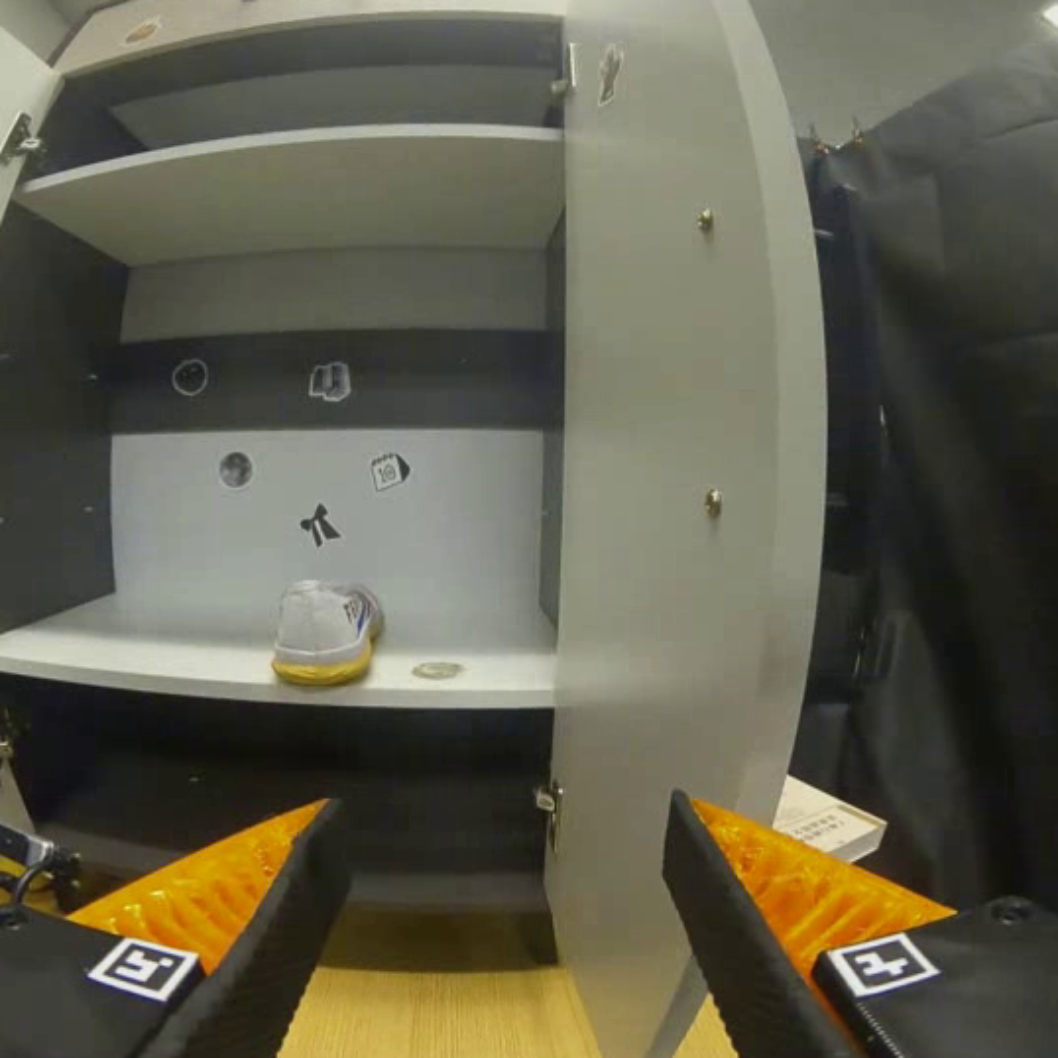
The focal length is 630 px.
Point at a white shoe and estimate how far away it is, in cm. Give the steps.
Pixel: (323, 612)
Opposite edges: (278, 628), (374, 640)
Size in pixels = sqrt((374 - 278)^2 + (640 - 628)^2) = 97 px
Real size ≈ 6.5 cm
Depth = focal length * real size / size in pixels = 630 * 6.5 / 97 = 42.2 cm
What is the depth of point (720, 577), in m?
0.17
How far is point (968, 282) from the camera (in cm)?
68.9
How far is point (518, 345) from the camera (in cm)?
63.7
